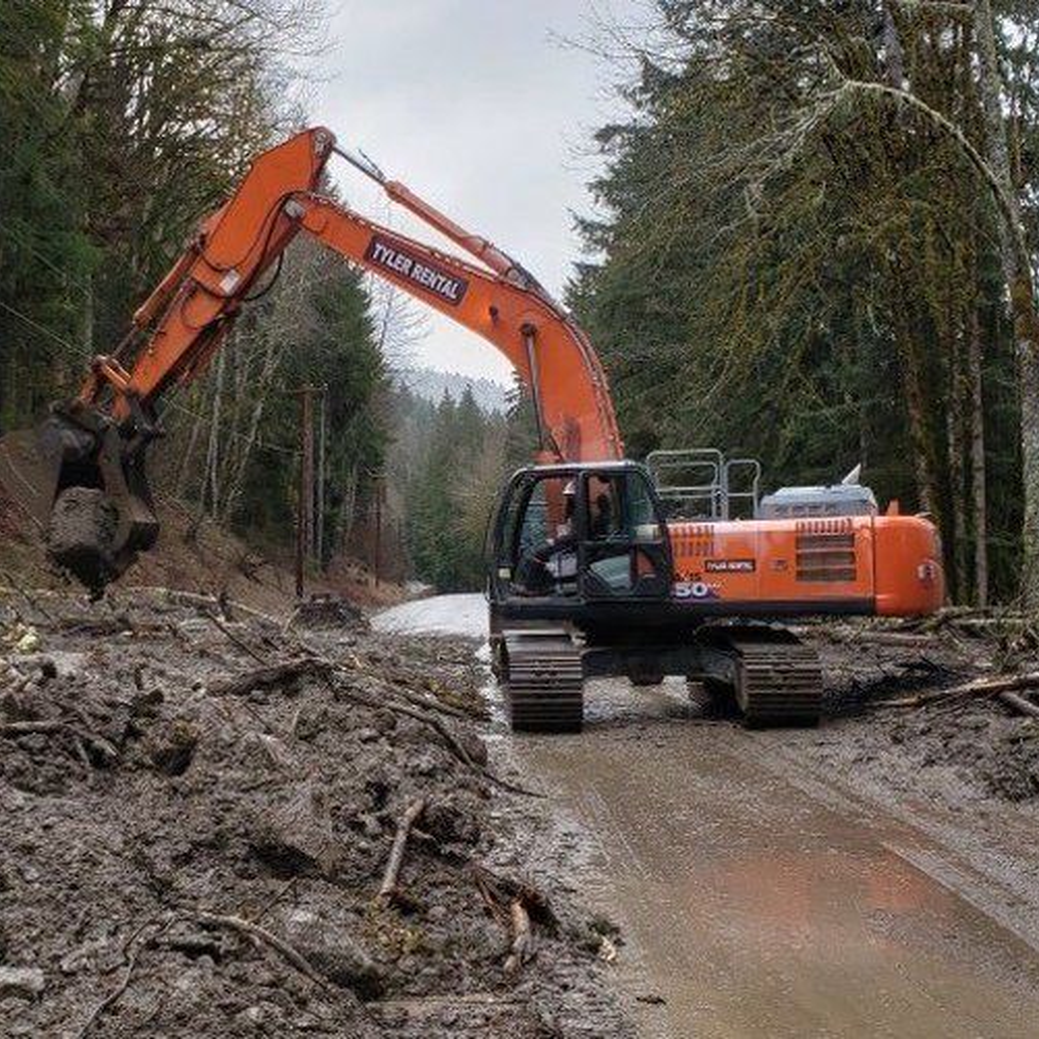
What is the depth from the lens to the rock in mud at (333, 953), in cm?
434.0
